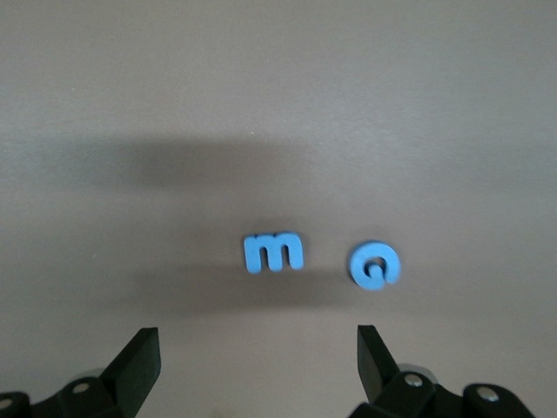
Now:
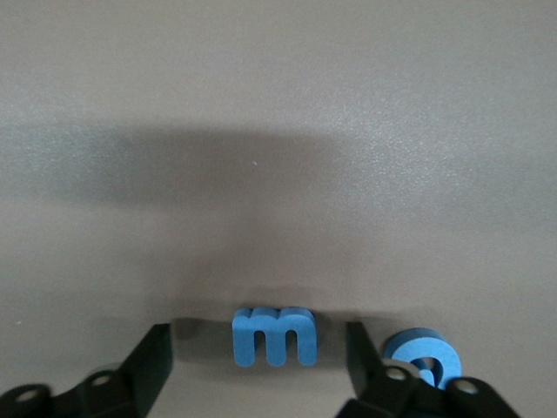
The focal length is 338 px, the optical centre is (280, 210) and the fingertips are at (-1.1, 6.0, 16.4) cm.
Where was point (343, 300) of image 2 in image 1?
[318, 223]
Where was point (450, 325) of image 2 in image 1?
[392, 235]
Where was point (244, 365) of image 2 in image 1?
[253, 272]
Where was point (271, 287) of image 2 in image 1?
[269, 218]
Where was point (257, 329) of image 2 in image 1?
[261, 246]
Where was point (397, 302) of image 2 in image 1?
[355, 223]
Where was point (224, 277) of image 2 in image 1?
[235, 213]
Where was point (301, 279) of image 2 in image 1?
[288, 212]
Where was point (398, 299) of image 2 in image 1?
[356, 221]
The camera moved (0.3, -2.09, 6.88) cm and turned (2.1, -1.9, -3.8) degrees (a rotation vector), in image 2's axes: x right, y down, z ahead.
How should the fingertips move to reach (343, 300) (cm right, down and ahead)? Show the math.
Same point in image 1: (318, 223)
Lens distortion: small
With the camera's turn undone = (318, 223) rotated by (-2.1, 1.9, 3.8) degrees = (328, 238)
Parallax in y = 238 - 300 = -62 px
Pixels from centre = 238 - 210 = 28 px
Depth = (focal length · move down - pixels from centre · move ahead) / parallax = (338 · (-2.09) - 28 · 6.88) / (-62) = (-706.42 - 192.64) / (-62) = -899.06 / (-62) = 14.5 cm
Right of the camera = (x - centre x) · depth / focal length = (343 - 280) · 14.5 / 338 = 2.7 cm
Down from the camera = (y - centre y) · depth / focal length = (300 - 210) · 14.5 / 338 = 3.9 cm
From the fingertips = (right, down, depth) - fingertips = (2.7, 3.9, 14.5) - (-1.1, 6.0, 16.4) = (3.8, -2.1, -1.9) cm
Between the fingers? no
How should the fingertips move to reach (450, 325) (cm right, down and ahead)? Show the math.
Same point in image 1: (392, 235)
Lens distortion: small
With the camera's turn undone = (392, 235) rotated by (-2.1, 1.9, 3.8) degrees = (403, 256)
Parallax in y = 256 - 325 = -69 px
Pixels from centre = 256 - 210 = 46 px
Depth = (focal length · move down - pixels from centre · move ahead) / parallax = (338 · (-2.09) - 46 · 6.88) / (-69) = (-706.42 - 316.48) / (-69) = -1022.9 / (-69) = 14.8 cm
Right of the camera = (x - centre x) · depth / focal length = (450 - 280) · 14.8 / 338 = 7.4 cm
Down from the camera = (y - centre y) · depth / focal length = (325 - 210) · 14.8 / 338 = 5.0 cm
From the fingertips = (right, down, depth) - fingertips = (7.4, 5.0, 14.8) - (-1.1, 6.0, 16.4) = (8.5, -1.0, -1.6) cm
Between the fingers? no
